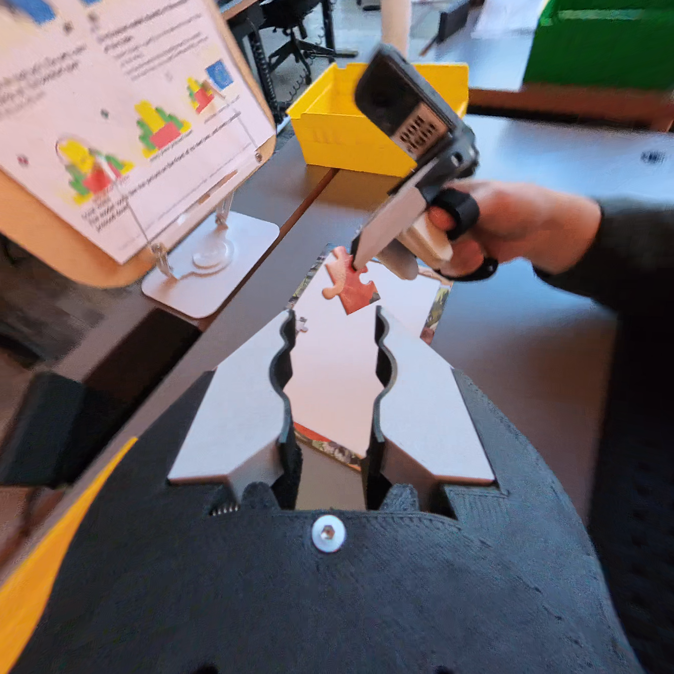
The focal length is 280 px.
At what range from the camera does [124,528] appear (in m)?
0.055

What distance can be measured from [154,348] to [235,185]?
262 millimetres

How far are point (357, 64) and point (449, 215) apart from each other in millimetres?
625

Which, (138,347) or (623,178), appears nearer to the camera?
(138,347)

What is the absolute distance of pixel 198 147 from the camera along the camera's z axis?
1.123ft

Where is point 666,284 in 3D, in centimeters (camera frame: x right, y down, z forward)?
(29.0, -4.6, 24.9)

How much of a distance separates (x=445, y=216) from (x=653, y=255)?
0.649ft

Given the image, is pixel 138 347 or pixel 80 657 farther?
pixel 138 347

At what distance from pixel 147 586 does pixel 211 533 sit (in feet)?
0.034

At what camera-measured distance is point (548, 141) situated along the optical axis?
54.6cm

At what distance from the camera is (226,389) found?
8.6cm

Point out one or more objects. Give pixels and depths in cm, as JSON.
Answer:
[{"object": "white stand", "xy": [215, 262], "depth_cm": 48.2}, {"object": "puzzle tray", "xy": [404, 302], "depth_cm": 40.8}, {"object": "yellow bin", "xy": [339, 135], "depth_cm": 52.7}, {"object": "grey table", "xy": [510, 365], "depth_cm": 34.5}, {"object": "instruction board", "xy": [120, 120], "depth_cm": 28.6}]

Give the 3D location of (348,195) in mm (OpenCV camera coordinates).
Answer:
(21, -274, 545)

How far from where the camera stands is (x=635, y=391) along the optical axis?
0.297 m

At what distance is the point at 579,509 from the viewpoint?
270 mm

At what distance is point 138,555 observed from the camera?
2.00 inches

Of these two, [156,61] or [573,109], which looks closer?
[156,61]

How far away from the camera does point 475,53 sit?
2.384 feet
